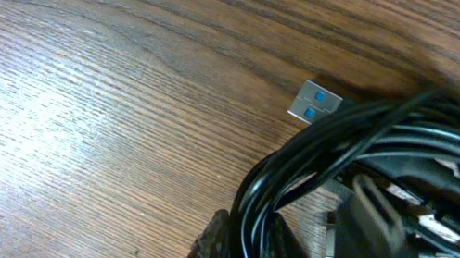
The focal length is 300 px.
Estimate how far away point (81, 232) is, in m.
0.139
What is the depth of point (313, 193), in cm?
11.0
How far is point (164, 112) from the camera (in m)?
0.113
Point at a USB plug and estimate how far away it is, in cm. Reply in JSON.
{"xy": [316, 103], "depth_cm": 10.0}
